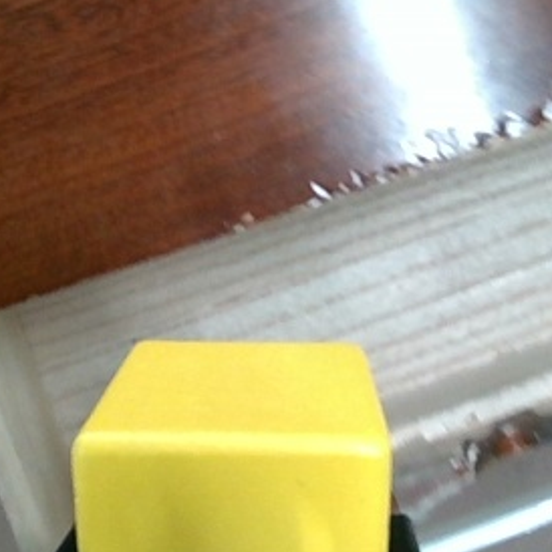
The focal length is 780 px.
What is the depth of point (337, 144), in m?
0.208
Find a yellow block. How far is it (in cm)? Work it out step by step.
Position in the image: (234, 522)
Endpoints: (75, 525), (387, 525)
Size in the image = 387 - 75 = 312 px
Physical size: about 5.0 cm
Distance from the camera = focal length * physical size / size in the image = 780 * 5.0 / 312 = 12.5 cm
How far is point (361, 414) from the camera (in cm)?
13.4
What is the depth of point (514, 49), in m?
0.210
